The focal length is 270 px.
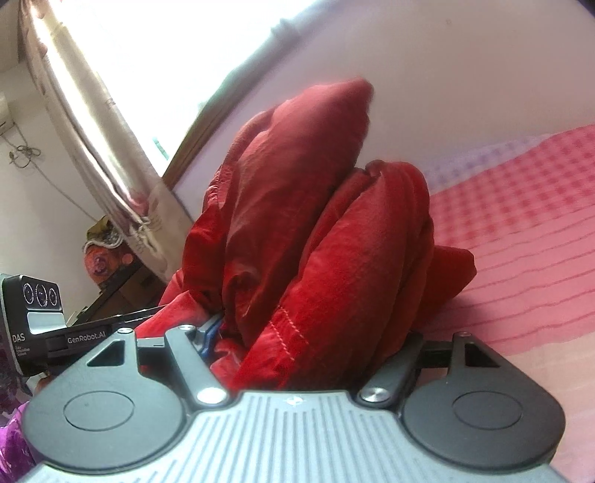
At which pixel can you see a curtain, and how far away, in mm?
(97, 148), 807 mm

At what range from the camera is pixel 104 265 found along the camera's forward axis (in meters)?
1.073

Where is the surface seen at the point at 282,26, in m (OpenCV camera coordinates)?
(-0.012, -0.378, 0.346)

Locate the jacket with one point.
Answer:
[316, 230]

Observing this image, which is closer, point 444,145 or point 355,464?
point 355,464

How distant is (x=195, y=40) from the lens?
52.9cm

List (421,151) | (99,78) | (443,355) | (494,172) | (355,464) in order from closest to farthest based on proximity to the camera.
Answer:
(355,464) → (443,355) → (494,172) → (421,151) → (99,78)

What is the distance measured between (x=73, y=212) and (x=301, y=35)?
5.687ft

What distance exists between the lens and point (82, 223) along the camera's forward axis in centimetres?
137.6

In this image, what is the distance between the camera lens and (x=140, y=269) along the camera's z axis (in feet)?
3.624

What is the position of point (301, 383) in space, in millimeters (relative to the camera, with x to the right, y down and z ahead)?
(3, 39, 73)

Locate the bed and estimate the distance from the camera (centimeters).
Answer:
(521,237), 19.8 centimeters

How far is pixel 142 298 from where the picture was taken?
1092 millimetres

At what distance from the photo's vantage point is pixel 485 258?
0.719 ft

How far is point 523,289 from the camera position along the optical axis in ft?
0.523

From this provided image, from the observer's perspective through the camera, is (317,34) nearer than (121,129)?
Yes

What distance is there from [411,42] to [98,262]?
1.376 metres

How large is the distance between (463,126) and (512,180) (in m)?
0.106

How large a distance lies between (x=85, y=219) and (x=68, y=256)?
0.881 feet

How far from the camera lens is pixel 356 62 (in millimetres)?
333
